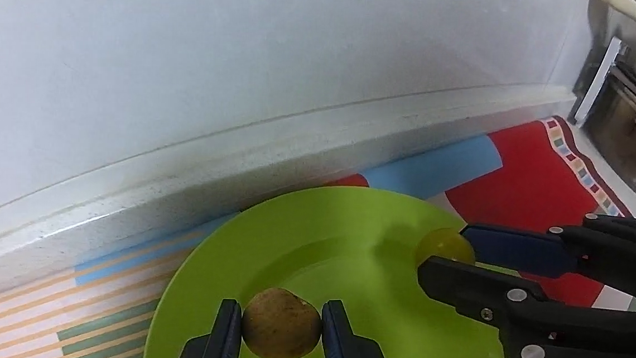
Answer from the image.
Operator: What gripper opening do I need for the brownish-yellow fruit seen at <280, 326> (centimeters)? Tell me briefly.
Robot: The brownish-yellow fruit seen at <280, 326> is approximately 2.7 centimetres in width.
